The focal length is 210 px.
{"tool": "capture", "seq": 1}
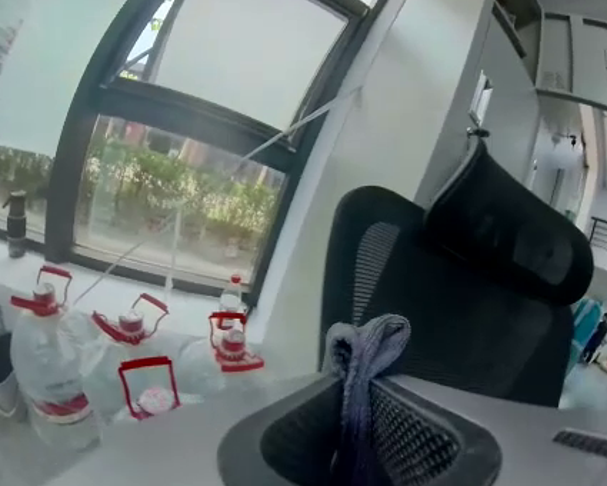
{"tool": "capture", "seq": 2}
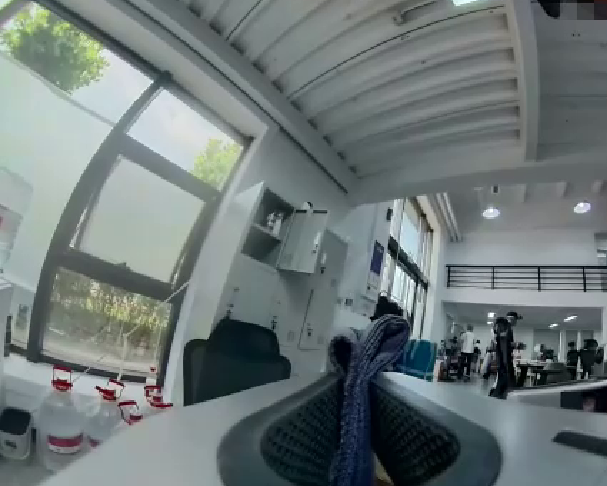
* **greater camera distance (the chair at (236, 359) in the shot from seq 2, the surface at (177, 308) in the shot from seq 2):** the surface at (177, 308) in the shot from seq 2
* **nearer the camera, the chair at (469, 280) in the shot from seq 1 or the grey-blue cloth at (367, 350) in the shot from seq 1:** the grey-blue cloth
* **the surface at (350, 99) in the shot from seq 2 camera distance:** 173.1 cm
